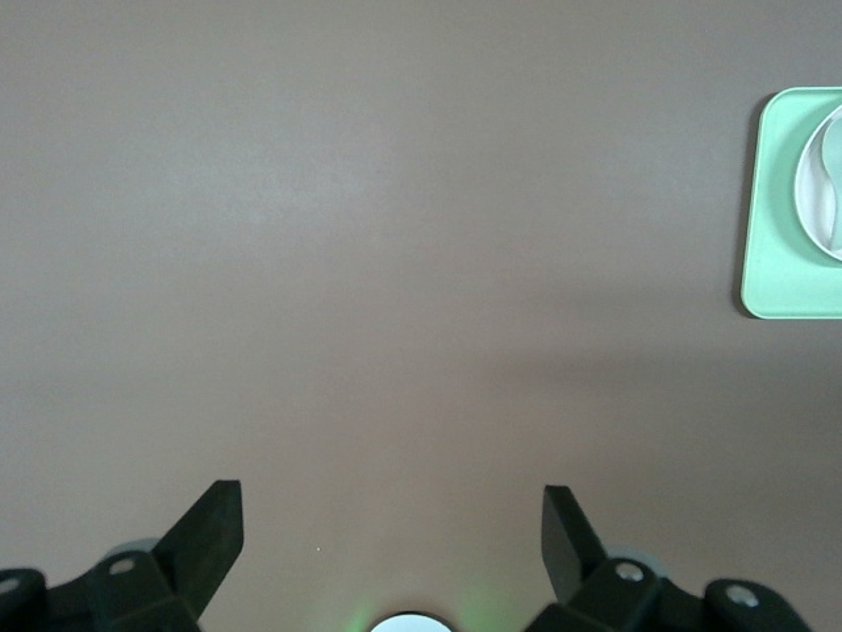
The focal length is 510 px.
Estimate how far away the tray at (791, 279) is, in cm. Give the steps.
Physical size ≈ 26.8 cm
Edge pixels: (792, 88), (792, 317)
Apparent size = 317 − 88 = 229 px
Distance = focal length × physical size ÷ apparent size = 510 × 26.8 ÷ 229 = 59.7 cm
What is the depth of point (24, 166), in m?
0.62
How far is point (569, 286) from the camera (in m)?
0.63
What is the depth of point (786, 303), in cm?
62.2
